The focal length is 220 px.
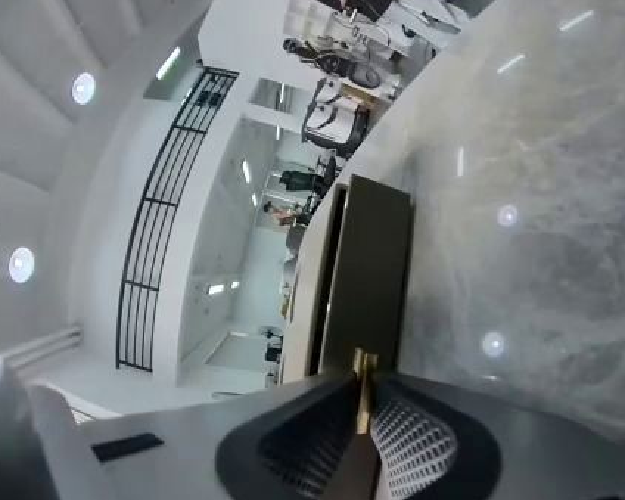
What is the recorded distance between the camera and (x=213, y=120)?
417.4 centimetres

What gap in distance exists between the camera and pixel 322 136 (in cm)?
372.7

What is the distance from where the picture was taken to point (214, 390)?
3660mm

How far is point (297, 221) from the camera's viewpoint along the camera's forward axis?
11.611 ft

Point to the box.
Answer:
(372, 261)

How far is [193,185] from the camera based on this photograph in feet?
12.640

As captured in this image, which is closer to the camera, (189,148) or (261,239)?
(189,148)

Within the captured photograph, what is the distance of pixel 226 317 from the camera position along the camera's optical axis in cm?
601.4

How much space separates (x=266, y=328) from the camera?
619.1cm

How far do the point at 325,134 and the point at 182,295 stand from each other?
3.659 metres

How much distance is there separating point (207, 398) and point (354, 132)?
17.272ft

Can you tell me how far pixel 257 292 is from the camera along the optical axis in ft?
20.744

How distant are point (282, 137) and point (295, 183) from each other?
3388 mm

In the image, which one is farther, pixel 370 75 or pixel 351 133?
pixel 351 133

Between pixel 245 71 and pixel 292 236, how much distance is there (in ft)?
12.384

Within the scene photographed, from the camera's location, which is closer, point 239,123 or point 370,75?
point 370,75

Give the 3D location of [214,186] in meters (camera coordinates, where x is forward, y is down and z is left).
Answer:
(4.077, -1.169, 1.844)

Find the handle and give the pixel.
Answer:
(361,369)

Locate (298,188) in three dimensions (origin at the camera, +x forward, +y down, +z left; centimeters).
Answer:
(360.1, -100.3, 24.4)
